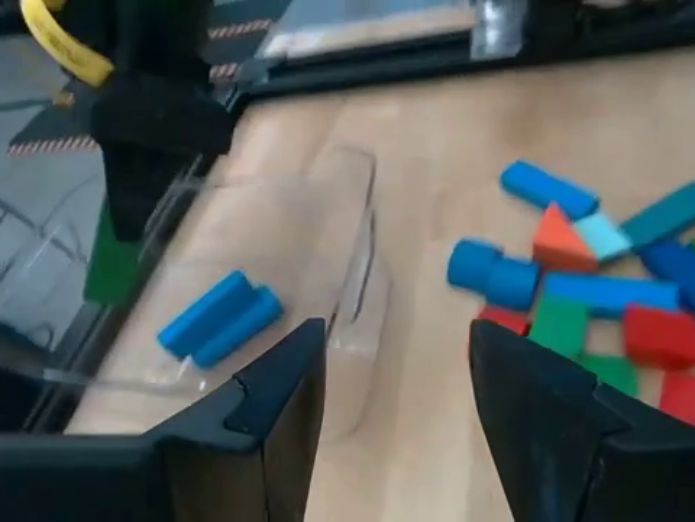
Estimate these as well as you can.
Which is farther from the spot the photo was taken from, the point at (510, 373) or the blue block at pixel (222, 315)? Use a full sentence. Of the point at (510, 373) and the blue block at pixel (222, 315), the one with the larger depth is the blue block at pixel (222, 315).
